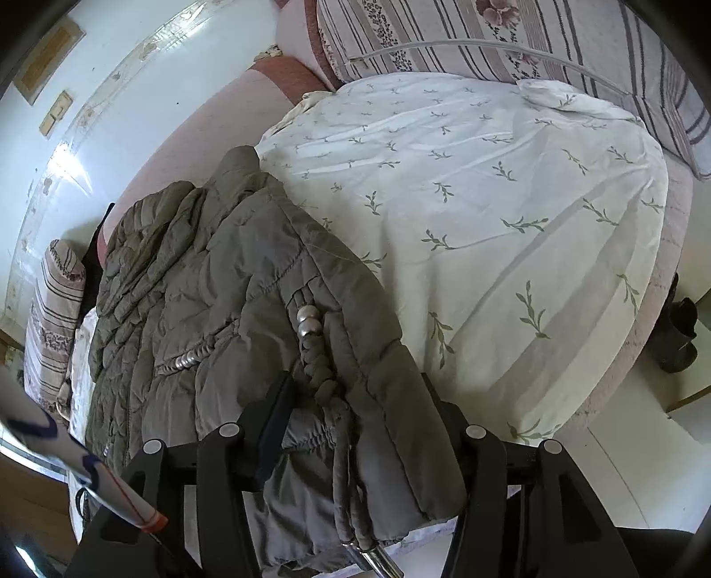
How much farther from the viewer is pixel (205, 97) than pixel (349, 213)? Use a full sentence.
Pixel (205, 97) sits deeper in the scene than pixel (349, 213), by 0.400 metres.
From where the camera stands, is pixel (461, 150) or pixel (374, 469) closer? Use a full sentence.
The nearer to the camera, of pixel (461, 150) and pixel (374, 469), is pixel (374, 469).
Need to know if pixel (356, 249) is further from the camera than pixel (367, 74).
No.
What is the depth value of pixel (500, 188)? Use a full sentence.
The depth of pixel (500, 188) is 0.147 metres.
